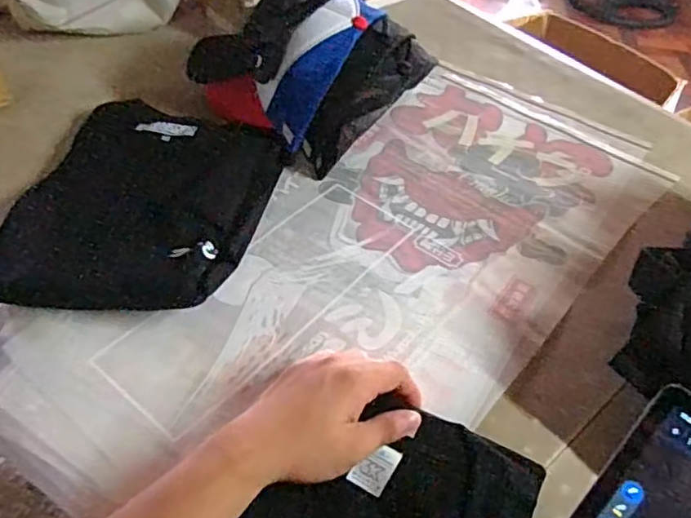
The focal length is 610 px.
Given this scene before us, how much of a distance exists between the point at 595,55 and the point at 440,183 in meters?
1.097

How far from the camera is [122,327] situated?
0.515 meters

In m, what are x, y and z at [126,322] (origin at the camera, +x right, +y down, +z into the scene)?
(-0.179, 0.052, 0.518)

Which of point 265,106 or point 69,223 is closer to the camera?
point 69,223

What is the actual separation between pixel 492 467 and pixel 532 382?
0.309ft

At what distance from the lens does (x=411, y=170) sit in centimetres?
67.5

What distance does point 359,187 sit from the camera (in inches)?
25.69

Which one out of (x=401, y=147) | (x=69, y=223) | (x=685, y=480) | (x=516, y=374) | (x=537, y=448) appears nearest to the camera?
(x=685, y=480)

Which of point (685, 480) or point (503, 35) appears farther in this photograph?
point (503, 35)

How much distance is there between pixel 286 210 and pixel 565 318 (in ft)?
0.949

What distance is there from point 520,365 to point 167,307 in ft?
0.979

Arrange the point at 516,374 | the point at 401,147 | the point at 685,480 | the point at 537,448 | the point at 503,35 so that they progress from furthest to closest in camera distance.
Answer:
the point at 503,35 > the point at 401,147 > the point at 516,374 > the point at 537,448 > the point at 685,480

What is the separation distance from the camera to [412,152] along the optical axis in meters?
0.695

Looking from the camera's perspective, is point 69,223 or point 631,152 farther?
point 631,152

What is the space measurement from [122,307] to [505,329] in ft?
1.058

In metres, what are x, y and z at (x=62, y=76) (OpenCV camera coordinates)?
(-0.346, -0.226, 0.765)

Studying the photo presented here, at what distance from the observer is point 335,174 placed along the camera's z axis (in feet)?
2.164

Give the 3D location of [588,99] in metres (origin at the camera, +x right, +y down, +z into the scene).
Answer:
(0.323, -0.212, 0.778)

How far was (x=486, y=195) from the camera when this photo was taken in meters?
0.648

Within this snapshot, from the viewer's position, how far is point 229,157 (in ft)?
2.089

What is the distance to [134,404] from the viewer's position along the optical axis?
474 mm

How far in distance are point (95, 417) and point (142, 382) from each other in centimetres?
3.9

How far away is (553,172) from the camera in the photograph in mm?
677
